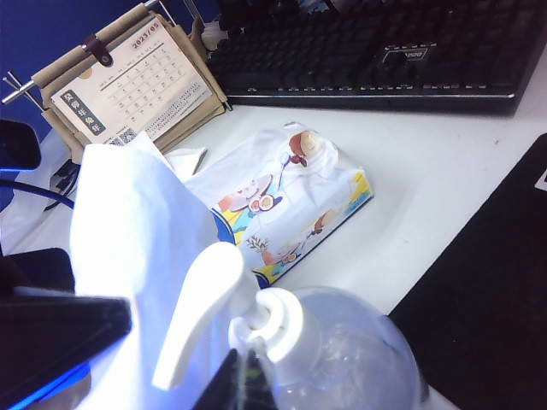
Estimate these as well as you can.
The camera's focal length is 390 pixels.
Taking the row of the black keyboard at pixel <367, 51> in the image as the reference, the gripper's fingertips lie below it.
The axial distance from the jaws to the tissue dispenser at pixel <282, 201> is 18.0 centimeters.
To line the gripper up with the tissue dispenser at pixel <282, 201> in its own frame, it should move 0.8 centimeters to the right and 6.4 centimeters down.
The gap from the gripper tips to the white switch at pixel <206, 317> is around 1.4 centimeters.
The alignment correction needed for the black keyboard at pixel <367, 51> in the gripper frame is 9.3 centimeters to the right and 0.6 centimeters up.
